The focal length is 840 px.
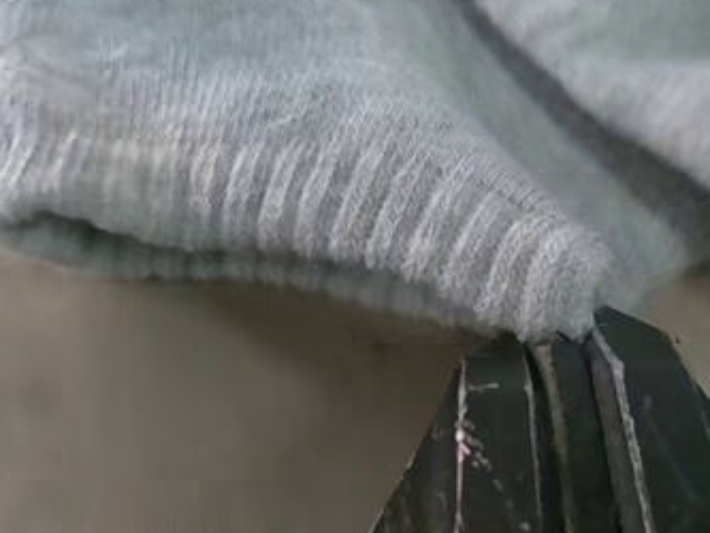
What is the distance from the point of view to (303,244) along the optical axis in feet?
0.309

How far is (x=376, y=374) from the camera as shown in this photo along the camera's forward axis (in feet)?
0.323

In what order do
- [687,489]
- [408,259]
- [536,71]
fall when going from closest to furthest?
[687,489]
[408,259]
[536,71]

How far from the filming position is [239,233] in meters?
0.096

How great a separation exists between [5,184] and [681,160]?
82 mm

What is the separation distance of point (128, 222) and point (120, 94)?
0.048 feet

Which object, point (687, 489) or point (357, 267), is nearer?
point (687, 489)

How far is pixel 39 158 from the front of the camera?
0.323 feet

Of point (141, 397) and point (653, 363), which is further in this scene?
point (141, 397)

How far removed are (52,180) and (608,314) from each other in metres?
0.063

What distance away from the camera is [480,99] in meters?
0.116

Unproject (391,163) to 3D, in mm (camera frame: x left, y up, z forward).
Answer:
(-4, 11, 93)

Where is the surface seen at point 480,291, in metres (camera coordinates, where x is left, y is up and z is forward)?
(-0.013, -0.003, 0.088)

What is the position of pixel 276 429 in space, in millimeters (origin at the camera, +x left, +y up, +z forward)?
(9, -19, 97)

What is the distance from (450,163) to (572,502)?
0.042m

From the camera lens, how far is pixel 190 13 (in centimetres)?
10.8

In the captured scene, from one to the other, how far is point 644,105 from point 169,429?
0.239 feet

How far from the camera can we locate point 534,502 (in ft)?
0.199

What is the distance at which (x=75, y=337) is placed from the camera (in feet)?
0.342

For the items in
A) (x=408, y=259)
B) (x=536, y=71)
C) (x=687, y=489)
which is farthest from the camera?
(x=536, y=71)

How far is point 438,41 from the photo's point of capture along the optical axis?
11.9cm
